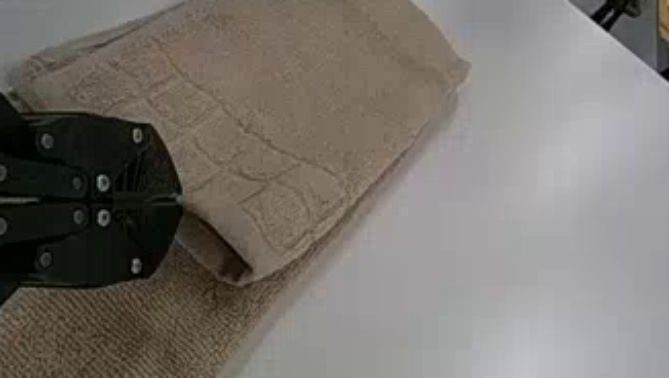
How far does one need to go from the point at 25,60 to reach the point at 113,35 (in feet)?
0.159

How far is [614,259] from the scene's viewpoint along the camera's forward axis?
14.16 inches

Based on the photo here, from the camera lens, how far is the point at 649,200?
1.421 ft

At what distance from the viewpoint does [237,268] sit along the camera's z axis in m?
0.211

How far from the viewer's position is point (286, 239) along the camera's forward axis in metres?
0.221

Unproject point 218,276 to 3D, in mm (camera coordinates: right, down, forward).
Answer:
(-55, 41, 208)

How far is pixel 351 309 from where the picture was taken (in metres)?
0.238

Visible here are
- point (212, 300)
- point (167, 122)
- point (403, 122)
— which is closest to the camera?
point (212, 300)

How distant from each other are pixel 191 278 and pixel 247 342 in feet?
0.128

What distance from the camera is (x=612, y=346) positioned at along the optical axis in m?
0.308

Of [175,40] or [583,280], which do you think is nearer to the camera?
[175,40]

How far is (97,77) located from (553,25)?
1.713ft

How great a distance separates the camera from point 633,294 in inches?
13.64

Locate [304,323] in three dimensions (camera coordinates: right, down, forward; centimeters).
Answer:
(-1.5, 6.8, 22.3)

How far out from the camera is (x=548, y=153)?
39.9 centimetres

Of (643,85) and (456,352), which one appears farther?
(643,85)

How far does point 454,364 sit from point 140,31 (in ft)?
0.869
